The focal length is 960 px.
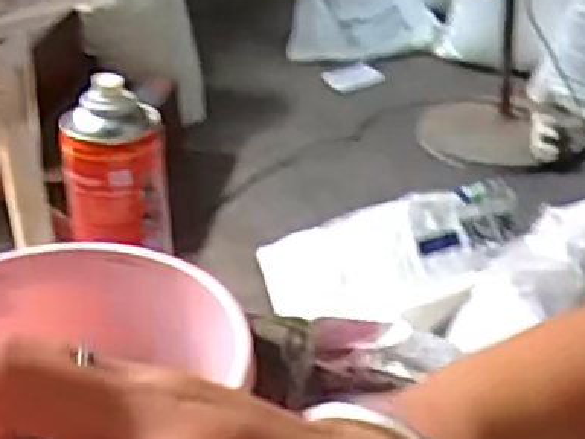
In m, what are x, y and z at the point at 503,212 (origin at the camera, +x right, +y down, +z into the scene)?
(0.385, -0.014, 1.788)

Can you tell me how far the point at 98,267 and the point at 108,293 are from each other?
18 mm

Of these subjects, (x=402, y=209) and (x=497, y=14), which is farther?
(x=497, y=14)

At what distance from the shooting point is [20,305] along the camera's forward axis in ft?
2.02

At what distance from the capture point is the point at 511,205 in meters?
1.79

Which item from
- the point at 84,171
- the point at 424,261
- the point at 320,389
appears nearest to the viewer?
the point at 84,171

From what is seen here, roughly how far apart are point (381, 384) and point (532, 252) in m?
0.45

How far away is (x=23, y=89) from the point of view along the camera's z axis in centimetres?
100.8

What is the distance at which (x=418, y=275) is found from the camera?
178.9cm

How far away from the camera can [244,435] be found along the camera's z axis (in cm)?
25.7

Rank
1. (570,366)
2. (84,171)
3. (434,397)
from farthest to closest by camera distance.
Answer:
(84,171)
(570,366)
(434,397)

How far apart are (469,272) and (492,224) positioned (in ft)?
0.39

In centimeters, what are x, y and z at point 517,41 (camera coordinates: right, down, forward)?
(59.6, -47.4, 257.8)

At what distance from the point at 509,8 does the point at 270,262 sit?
1147mm

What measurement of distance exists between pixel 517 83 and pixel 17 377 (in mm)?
2494

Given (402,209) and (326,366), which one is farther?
(402,209)

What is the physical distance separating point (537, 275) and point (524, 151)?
129.5cm

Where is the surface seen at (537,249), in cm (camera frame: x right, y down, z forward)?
(29.5, 3.5, 118.4)

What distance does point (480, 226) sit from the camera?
1785mm

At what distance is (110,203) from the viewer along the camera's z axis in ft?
2.06

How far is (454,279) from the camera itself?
5.613 ft

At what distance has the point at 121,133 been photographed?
619 mm

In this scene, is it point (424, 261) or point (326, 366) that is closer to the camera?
point (326, 366)
